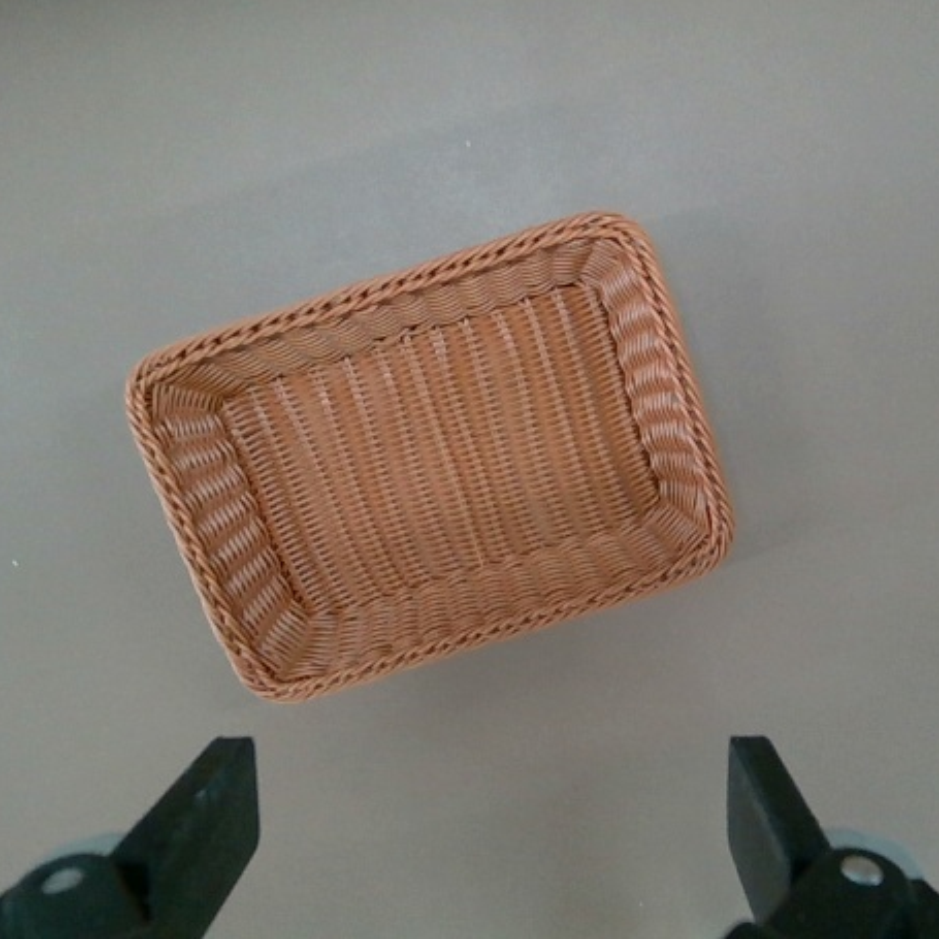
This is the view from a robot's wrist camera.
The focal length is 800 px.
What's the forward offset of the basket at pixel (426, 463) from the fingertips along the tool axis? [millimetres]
It's 400 mm.
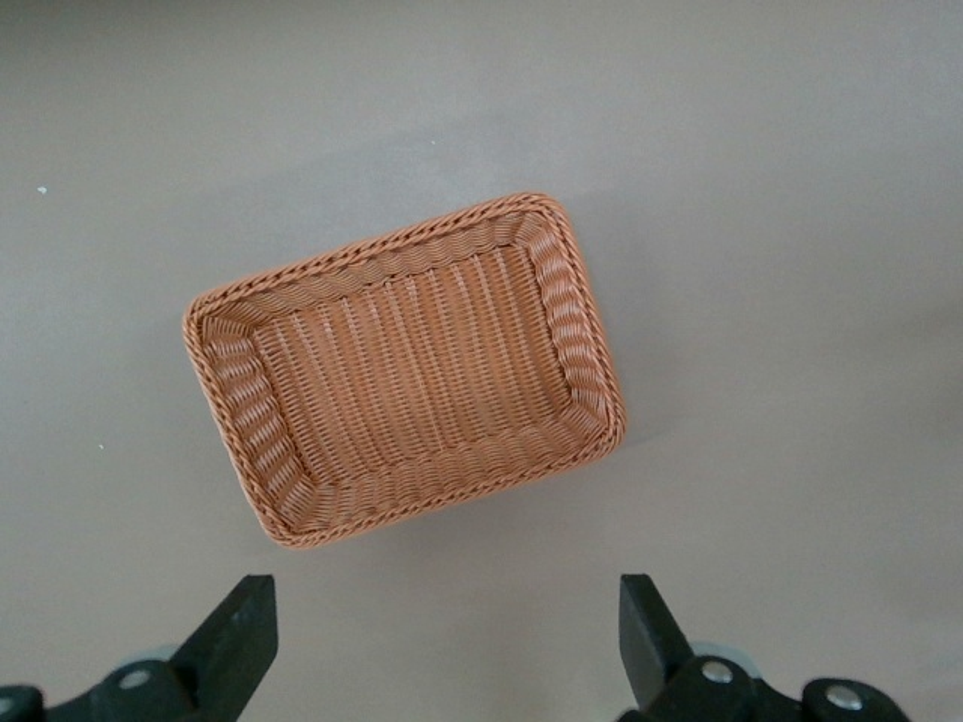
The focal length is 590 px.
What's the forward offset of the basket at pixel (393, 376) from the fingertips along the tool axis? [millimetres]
It's 400 mm.
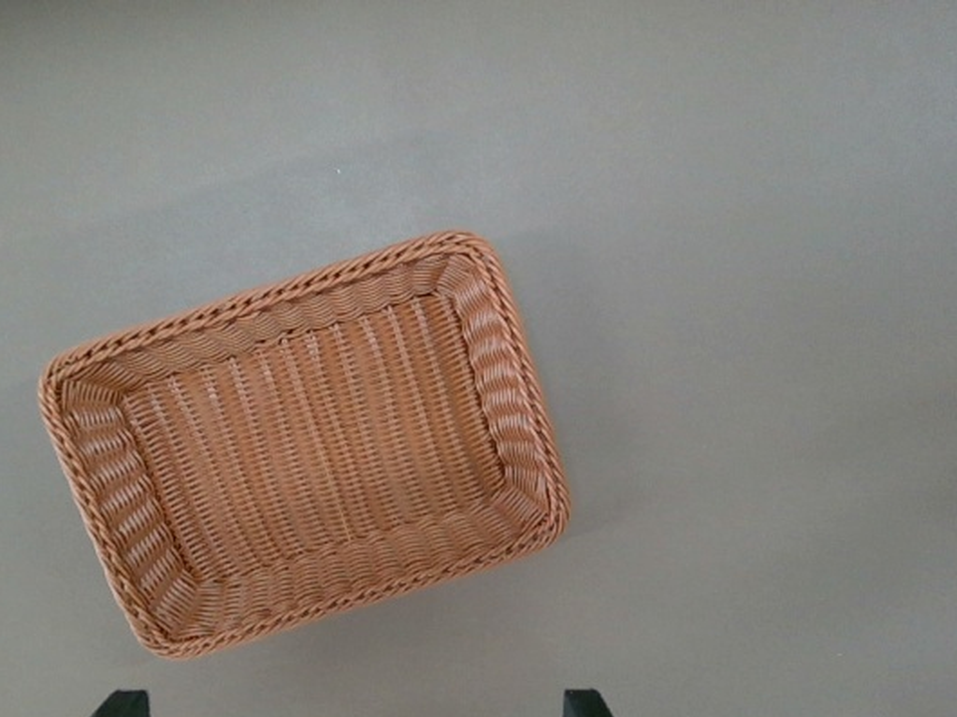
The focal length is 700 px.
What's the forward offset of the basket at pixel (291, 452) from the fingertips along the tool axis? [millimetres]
It's 400 mm.
